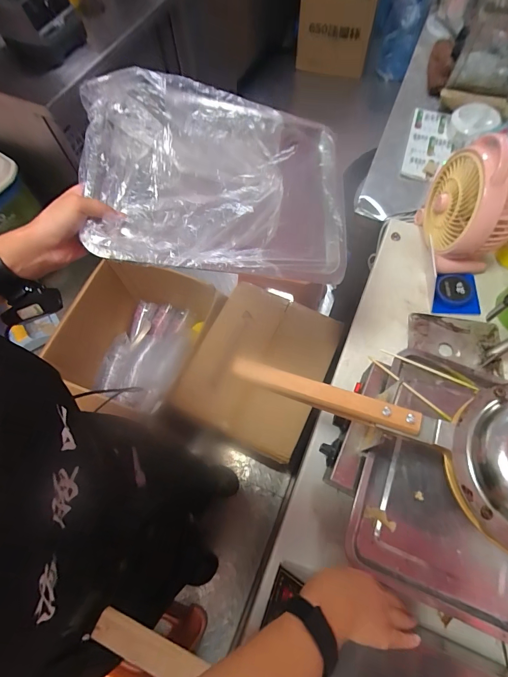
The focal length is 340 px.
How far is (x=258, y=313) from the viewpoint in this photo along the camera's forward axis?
3.594ft

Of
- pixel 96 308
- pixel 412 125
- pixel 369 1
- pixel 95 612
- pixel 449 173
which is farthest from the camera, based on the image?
pixel 369 1

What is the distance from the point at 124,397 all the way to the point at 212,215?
902 millimetres

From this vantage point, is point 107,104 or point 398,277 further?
point 398,277

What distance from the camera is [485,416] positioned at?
1.305 feet

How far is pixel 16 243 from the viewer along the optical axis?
38.5cm

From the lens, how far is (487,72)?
92.3cm

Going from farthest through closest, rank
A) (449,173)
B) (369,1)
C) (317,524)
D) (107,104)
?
1. (369,1)
2. (449,173)
3. (317,524)
4. (107,104)

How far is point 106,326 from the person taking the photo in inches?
53.51

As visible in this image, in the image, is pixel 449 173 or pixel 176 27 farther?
pixel 176 27

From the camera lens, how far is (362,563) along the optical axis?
468 mm

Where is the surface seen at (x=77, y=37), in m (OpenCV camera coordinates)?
(-0.610, -1.037, 1.173)

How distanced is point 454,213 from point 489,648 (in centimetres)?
73.1

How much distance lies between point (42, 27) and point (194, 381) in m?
1.219

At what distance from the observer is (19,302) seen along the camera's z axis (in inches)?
16.72

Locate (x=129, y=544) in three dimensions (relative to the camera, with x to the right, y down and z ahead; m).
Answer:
(-0.154, 0.256, 0.421)

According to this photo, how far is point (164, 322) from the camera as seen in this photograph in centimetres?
144.5

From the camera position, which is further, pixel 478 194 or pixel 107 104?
pixel 478 194

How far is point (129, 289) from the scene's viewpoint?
135.2 centimetres

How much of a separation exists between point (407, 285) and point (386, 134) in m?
0.551

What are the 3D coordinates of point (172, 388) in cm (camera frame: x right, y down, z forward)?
(-28.3, 17.3, 117.6)

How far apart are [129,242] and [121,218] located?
0.031 m

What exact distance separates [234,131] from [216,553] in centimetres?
131.7
